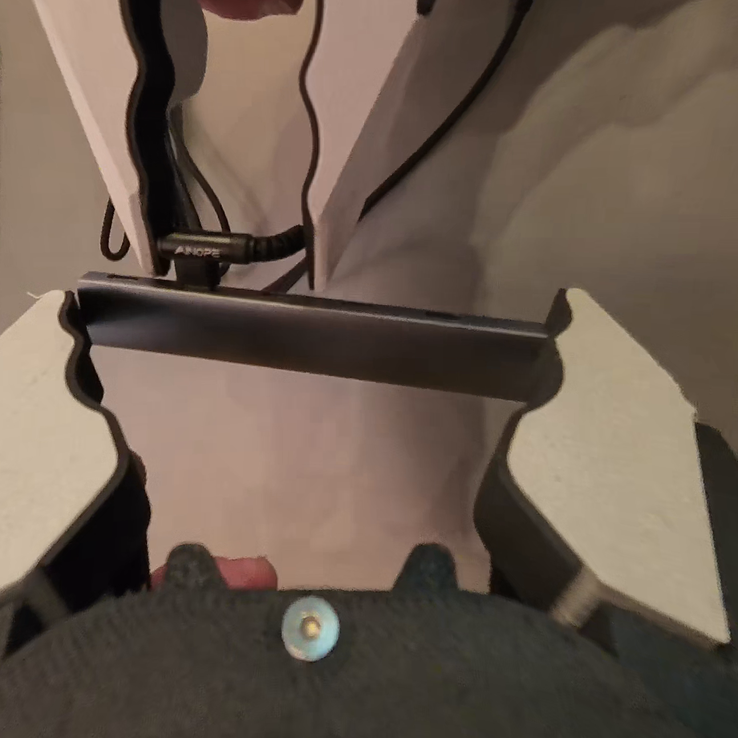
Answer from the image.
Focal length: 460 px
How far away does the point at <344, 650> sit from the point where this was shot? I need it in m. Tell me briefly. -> From the viewpoint of this photo, the point at <344, 650> is 0.052 m away.
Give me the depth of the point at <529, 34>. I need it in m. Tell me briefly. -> Relative to the camera, the point at <529, 34> sits at a depth of 0.181 m.
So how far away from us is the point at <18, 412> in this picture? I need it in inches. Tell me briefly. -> The distance from the camera to the point at <18, 412> is 2.9 in.
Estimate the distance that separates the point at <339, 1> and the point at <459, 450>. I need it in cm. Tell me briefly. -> The point at <339, 1> and the point at <459, 450> sit about 16.9 cm from each other.
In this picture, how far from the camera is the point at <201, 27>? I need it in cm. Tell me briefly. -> From where the picture was taken, the point at <201, 27> is about 11.6 cm away.
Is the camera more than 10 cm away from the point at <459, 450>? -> Yes
